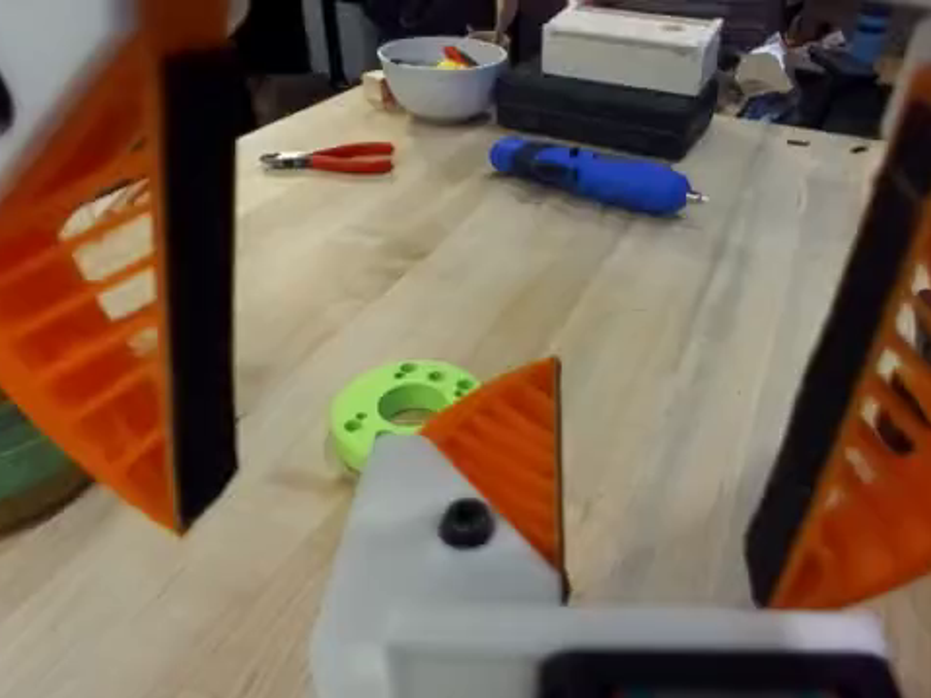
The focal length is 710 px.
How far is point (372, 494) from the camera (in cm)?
11.4
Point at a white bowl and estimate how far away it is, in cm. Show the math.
Pixel: (442, 78)
Edge pixels: (385, 79), (496, 79)
Size in the image = 496 − 385 = 111 px
Real size ≈ 12.7 cm
Depth = focal length × real size ÷ size in the image = 710 × 12.7 ÷ 111 = 81.2 cm
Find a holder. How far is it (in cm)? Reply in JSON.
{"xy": [362, 411], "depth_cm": 39.4}
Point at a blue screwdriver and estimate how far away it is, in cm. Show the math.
Pixel: (591, 175)
Edge pixels: (588, 199), (599, 152)
Size in the image = √((599 − 588)² + (199 − 152)²) = 48 px
Real size ≈ 4.5 cm
Depth = focal length × real size ÷ size in the image = 710 × 4.5 ÷ 48 = 66.6 cm
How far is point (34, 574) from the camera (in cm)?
32.4
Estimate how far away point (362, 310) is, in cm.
51.4
